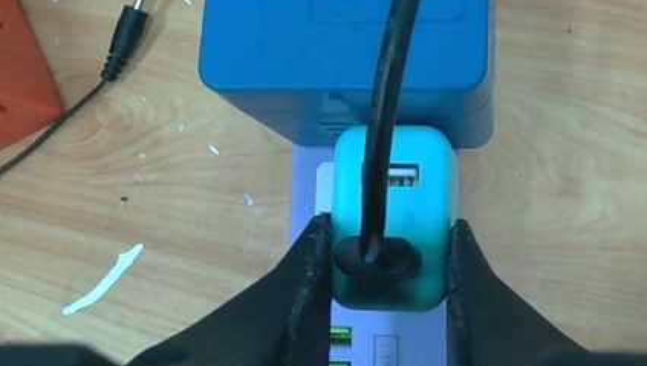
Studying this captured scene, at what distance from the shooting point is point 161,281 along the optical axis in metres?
0.23

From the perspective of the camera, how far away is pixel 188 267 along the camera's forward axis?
22.8cm

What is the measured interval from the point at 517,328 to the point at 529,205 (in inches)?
5.10

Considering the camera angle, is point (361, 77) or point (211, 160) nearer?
point (361, 77)

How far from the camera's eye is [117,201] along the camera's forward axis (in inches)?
9.25

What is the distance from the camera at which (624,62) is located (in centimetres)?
20.6

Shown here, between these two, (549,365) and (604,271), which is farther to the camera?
(604,271)

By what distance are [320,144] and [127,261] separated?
8.9 centimetres

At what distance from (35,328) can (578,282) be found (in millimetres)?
179

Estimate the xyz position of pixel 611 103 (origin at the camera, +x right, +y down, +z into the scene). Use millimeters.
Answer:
(95, -26, 206)

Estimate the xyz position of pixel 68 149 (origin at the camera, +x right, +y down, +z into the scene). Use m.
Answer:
(-0.086, -0.012, 0.240)

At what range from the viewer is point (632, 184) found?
202 mm

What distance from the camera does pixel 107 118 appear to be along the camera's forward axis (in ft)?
0.78

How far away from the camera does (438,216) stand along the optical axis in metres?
0.14

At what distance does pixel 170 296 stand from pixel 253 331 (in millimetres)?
146

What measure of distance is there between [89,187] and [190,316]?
5.6cm

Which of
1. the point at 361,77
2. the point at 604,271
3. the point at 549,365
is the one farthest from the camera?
the point at 604,271

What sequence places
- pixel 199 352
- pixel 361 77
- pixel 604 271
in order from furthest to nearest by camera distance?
pixel 604 271, pixel 361 77, pixel 199 352

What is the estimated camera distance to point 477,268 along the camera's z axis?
11.2 centimetres

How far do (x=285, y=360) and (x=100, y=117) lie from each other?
0.583 feet

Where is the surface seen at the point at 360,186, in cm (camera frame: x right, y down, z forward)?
(0.8, 0.1, 14.0)

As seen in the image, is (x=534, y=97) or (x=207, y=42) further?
(x=534, y=97)

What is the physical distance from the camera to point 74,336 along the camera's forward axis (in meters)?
0.23
